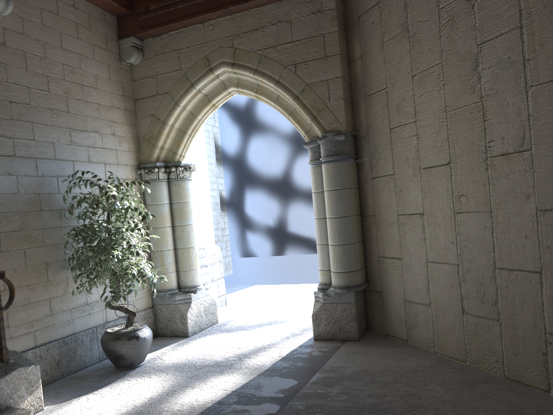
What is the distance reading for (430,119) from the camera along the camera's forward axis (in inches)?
131

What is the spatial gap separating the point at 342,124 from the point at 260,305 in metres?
2.84

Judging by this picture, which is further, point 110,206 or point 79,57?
point 79,57

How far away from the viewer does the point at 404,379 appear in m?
3.07

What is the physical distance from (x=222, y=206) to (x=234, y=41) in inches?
106

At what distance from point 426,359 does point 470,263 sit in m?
0.79

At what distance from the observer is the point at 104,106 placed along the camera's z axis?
4.39m

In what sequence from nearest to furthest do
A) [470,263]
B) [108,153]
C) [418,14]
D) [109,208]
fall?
[470,263], [418,14], [109,208], [108,153]

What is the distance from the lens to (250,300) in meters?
6.37

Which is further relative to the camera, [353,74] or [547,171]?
[353,74]

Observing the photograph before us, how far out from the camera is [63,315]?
3813 millimetres

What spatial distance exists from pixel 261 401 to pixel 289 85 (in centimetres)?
260

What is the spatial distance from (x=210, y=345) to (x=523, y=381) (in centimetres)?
255

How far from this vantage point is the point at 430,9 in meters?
3.22

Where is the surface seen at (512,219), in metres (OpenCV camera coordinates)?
(1.37, -0.06, 2.78)

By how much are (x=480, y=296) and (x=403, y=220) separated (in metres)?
0.88

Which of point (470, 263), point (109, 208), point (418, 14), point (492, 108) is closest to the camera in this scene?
point (492, 108)

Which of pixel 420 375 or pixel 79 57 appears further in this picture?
pixel 79 57

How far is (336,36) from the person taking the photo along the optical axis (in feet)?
12.9

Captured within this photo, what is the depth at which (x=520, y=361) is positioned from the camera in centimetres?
282

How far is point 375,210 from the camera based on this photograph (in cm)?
406

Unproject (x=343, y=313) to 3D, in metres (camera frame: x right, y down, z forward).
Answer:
(0.56, 0.70, 4.05)

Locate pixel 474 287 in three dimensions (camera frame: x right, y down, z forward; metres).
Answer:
(1.28, 0.37, 3.10)
